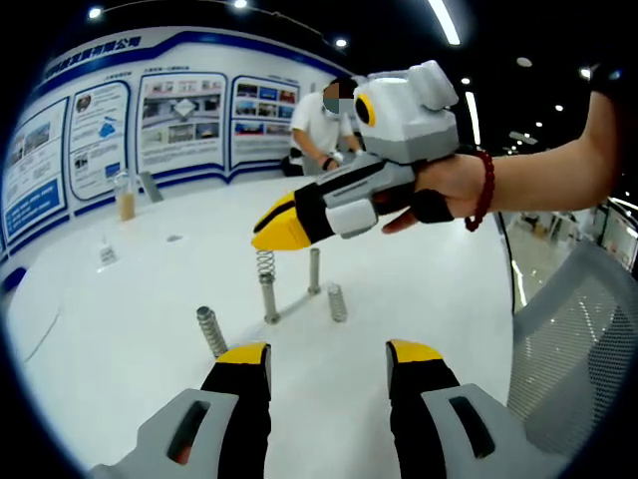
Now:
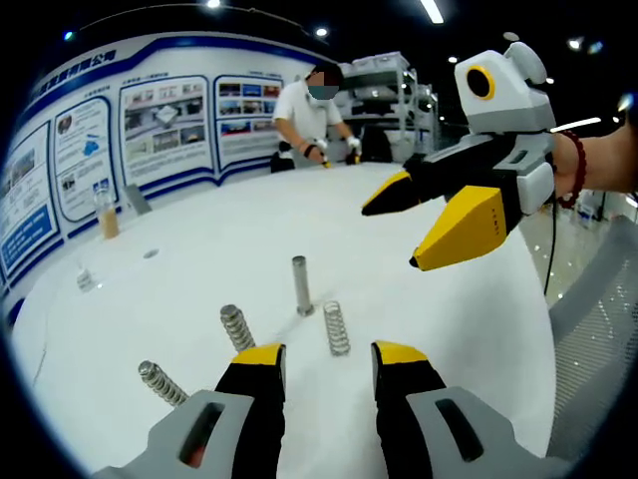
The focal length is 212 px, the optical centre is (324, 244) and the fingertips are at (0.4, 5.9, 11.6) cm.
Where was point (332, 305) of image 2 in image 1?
[335, 289]
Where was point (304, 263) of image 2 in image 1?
[318, 254]
